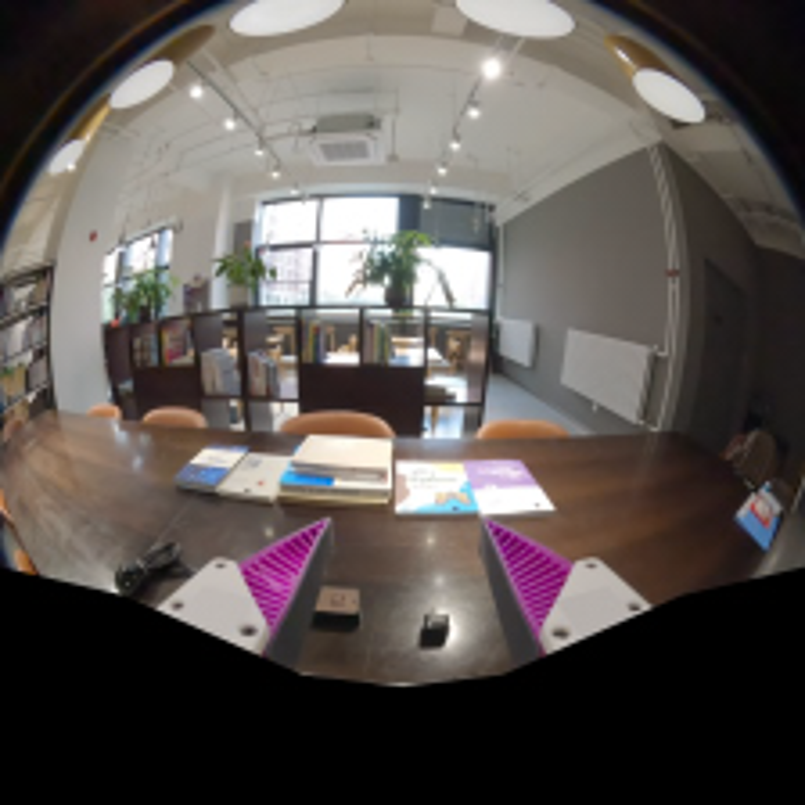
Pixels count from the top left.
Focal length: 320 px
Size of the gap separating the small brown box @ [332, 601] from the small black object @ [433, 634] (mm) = 97
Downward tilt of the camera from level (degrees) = 17
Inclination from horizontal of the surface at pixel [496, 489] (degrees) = 1
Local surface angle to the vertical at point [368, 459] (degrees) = 89
